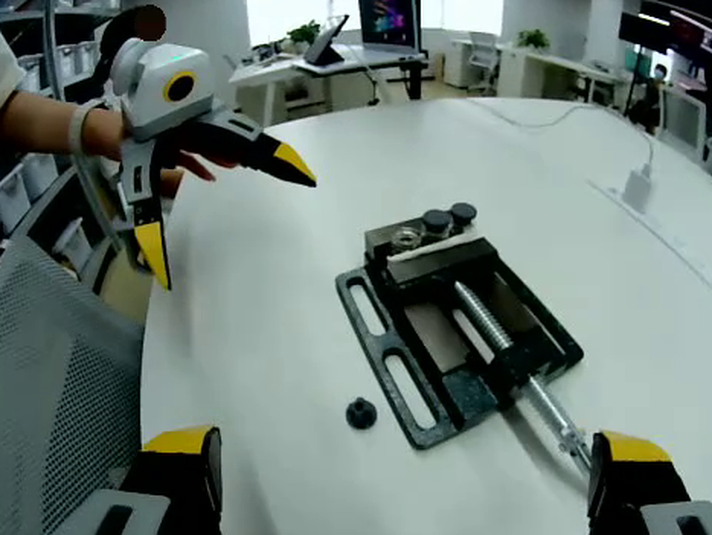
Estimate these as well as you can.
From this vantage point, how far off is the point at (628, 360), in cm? 17 cm
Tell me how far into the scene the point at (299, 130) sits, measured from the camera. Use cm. 58 cm
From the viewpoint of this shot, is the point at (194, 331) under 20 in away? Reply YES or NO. YES
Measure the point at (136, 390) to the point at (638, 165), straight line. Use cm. 84 cm
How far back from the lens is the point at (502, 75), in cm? 305 cm
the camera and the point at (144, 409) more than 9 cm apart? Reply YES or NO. YES
